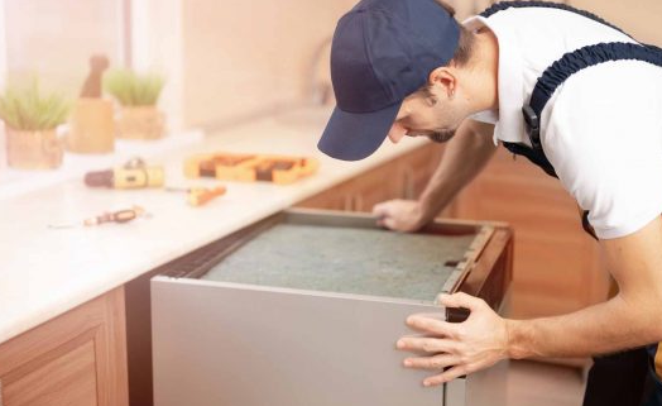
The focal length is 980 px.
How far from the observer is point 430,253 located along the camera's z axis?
1.79 m

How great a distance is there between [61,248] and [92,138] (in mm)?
730

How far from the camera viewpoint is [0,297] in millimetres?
1304

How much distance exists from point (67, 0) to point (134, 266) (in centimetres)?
117

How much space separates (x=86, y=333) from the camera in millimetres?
1414

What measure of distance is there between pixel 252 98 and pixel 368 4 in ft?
5.72

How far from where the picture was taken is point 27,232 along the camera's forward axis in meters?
1.68

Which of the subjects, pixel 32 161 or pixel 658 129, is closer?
pixel 658 129

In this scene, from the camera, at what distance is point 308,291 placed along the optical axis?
4.71 feet

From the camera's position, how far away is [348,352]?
1.42 meters

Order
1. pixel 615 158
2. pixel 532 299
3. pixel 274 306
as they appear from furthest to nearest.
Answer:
pixel 532 299
pixel 274 306
pixel 615 158

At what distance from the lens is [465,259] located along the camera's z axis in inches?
67.1

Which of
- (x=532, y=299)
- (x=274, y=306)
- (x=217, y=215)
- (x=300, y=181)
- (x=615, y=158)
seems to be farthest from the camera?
(x=532, y=299)

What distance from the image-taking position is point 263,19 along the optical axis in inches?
120

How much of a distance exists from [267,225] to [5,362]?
0.77 m

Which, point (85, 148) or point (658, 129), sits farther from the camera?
point (85, 148)

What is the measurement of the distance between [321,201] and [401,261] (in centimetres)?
53

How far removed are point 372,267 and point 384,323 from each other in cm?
31

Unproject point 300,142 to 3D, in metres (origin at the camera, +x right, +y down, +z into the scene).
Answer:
(-0.08, -0.17, 2.69)

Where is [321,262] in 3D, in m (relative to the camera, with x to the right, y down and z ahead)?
(-0.02, 0.10, 1.72)

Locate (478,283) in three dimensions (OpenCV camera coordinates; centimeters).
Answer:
(23, 13, 155)

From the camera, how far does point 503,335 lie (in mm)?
1364

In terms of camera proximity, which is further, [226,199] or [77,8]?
[77,8]
